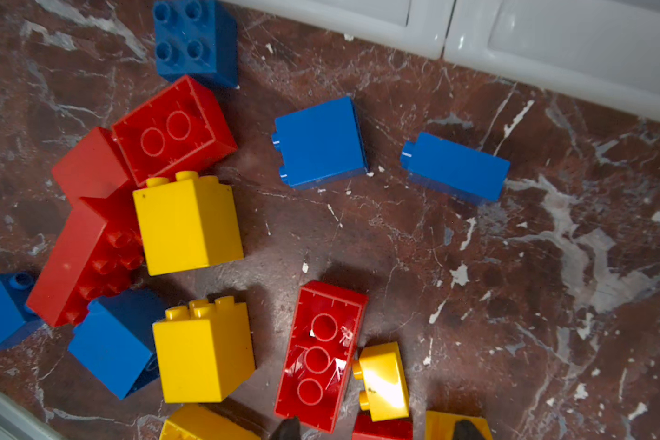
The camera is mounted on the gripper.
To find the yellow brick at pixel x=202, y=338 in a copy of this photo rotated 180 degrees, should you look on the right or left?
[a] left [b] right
b
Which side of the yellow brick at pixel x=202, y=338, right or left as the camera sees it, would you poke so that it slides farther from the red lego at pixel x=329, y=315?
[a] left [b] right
b
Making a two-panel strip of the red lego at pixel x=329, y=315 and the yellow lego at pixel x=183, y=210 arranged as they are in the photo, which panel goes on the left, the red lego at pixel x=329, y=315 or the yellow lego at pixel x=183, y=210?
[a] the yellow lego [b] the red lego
a
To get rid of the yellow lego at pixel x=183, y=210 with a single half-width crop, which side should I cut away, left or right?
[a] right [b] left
b
